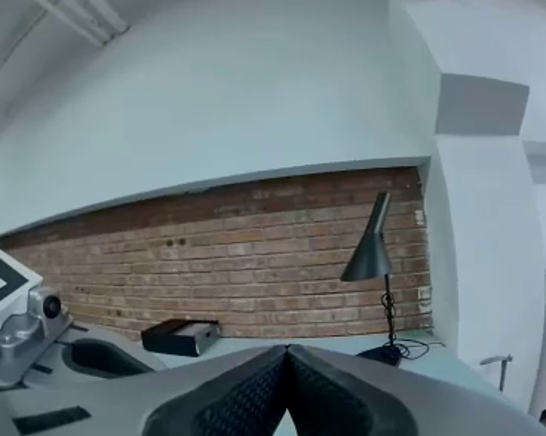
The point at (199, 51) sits 40.5 inches from the camera.
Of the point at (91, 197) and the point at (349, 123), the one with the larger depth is the point at (91, 197).
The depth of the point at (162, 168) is 37.2 inches.
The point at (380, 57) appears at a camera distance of 32.7 inches.
